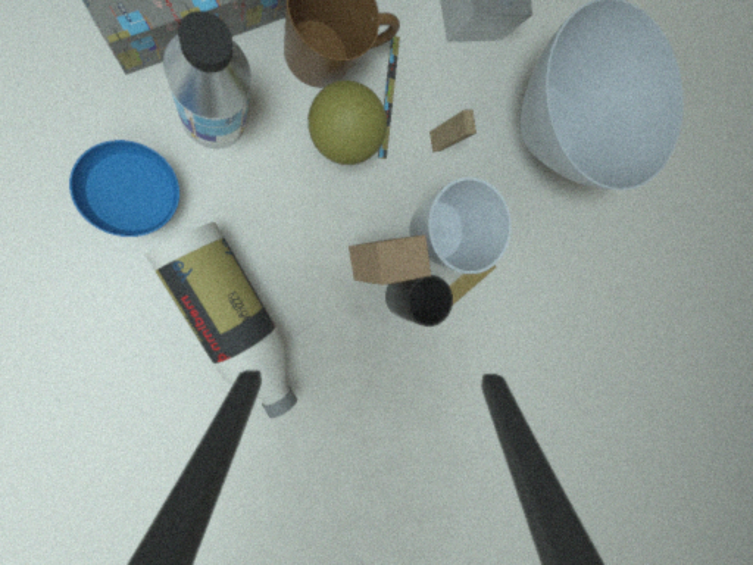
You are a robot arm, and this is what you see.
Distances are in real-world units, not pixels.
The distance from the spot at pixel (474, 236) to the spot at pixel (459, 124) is 122 millimetres.
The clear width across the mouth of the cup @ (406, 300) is 46 millimetres.
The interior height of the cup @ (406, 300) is 57 millimetres.
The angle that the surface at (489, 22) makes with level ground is 89°.
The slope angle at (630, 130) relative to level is 62°.
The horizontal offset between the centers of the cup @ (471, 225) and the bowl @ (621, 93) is 204 millimetres.
